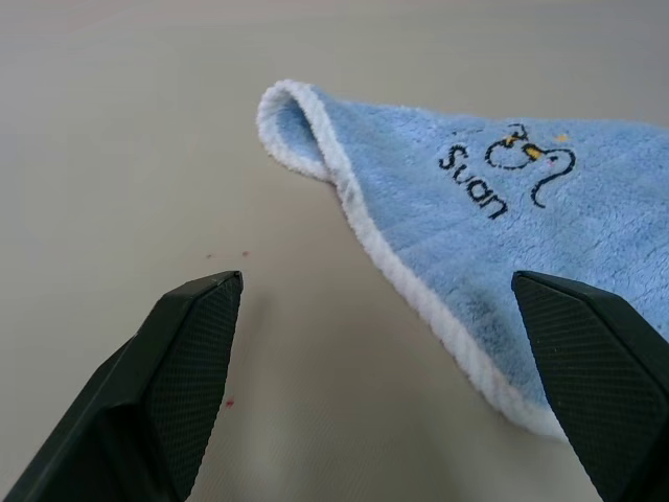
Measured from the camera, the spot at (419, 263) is 5.7 inches away.
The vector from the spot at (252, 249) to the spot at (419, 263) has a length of 2.3 inches.
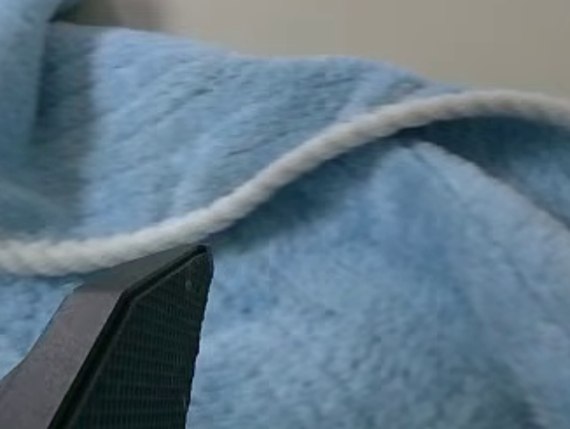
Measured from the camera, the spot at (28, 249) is 7.1 inches away.
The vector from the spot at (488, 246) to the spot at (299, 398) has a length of 2.0 inches.
